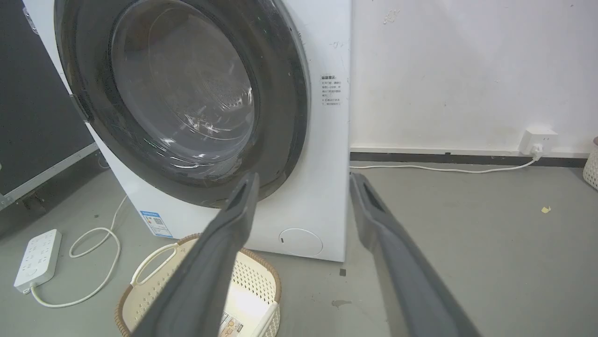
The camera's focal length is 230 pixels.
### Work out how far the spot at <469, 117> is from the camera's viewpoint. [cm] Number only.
83.0

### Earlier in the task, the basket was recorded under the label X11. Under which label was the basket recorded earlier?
The label X11.

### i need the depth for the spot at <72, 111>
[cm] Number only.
99.4

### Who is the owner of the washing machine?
The photo does not show who owns the washing machine, so I cannot tell.

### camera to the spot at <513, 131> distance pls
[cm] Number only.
82.2

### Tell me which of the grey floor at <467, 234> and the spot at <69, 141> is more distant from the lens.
spot at <69, 141>

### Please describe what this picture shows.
The picture shows a gripper's two dark fingers in front of a white front-loading washing machine, with a woven-looking basket and a white power strip on a grey floor.

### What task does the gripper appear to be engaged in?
It may be preparing for a laundry-related task, although the gripper is not visibly holding anything.

